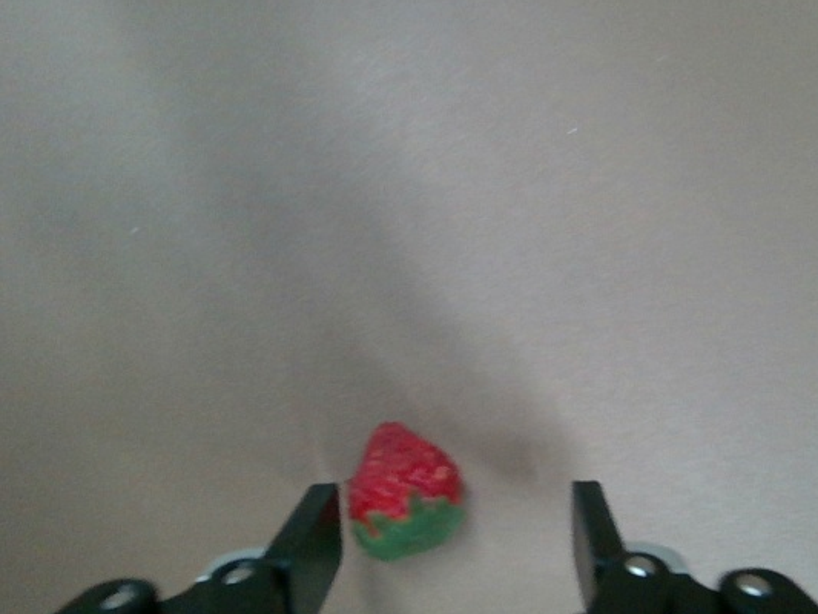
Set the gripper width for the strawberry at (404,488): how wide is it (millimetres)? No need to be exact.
Best guess: 31 mm.
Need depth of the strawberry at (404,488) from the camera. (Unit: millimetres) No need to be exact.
Estimated at 159 mm.
